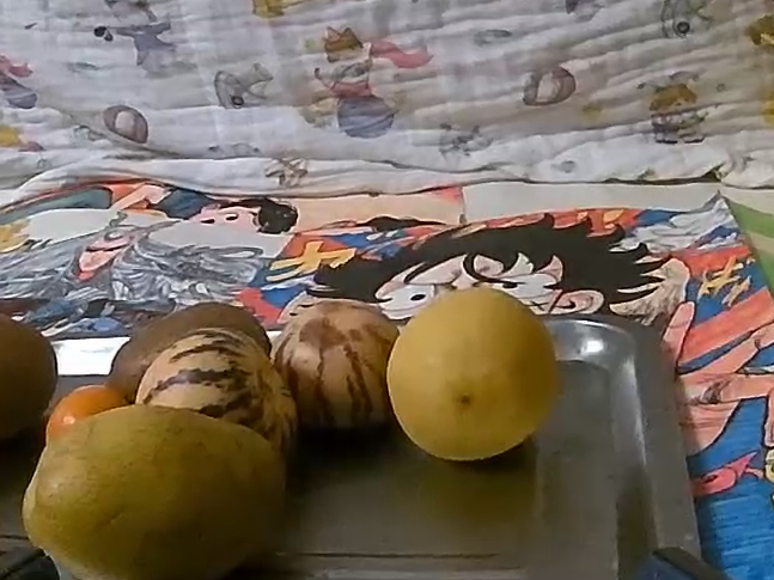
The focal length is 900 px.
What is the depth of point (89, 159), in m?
0.680
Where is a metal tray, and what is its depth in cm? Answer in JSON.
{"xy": [401, 549], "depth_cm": 25.6}
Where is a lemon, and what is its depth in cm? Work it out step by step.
Pixel: (474, 365)
Opposite edges: (399, 424), (545, 327)
Size in the image = √((545 - 399)² + (424 - 327)²) = 175 px
Actual size ≈ 5.6 cm
Distance from the camera = focal length × actual size / size in the image = 900 × 5.6 / 175 = 28.8 cm
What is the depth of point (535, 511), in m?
0.262
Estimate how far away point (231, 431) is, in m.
0.246
